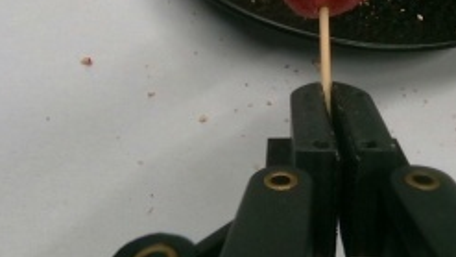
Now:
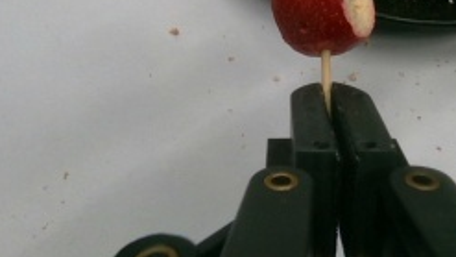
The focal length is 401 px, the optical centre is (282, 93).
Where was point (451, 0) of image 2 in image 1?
[421, 17]
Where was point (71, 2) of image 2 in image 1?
out of view
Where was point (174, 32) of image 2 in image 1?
[87, 61]
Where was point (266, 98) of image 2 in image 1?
[188, 145]
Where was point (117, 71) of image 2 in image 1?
[7, 113]
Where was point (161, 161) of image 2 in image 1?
[42, 235]
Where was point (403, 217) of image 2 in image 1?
on the gripper
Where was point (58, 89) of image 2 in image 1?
out of view
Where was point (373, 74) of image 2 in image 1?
hidden
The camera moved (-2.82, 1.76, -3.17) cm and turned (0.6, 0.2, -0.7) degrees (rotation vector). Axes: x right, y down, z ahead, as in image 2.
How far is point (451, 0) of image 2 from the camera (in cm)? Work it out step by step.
Match in image 1: (421, 17)
Lens distortion: small
With the camera's turn undone = (421, 17) rotated by (-0.6, -0.2, 0.7) degrees = (420, 23)
Disparity in x = 420 - 451 = -31 px
Pixels from centre = 420 - 282 = 138 px
Depth = (focal length * move right - pixels from centre * move ahead) / disparity = (401 * (-2.82) - 138 * (-3.17)) / (-31) = (-1130.82 - (-437.46)) / (-31) = -693.36 / (-31) = 22.4 cm
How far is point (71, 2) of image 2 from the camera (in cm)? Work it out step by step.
Match in image 1: out of view, so can't triangulate
Estimated depth: about 20.0 cm
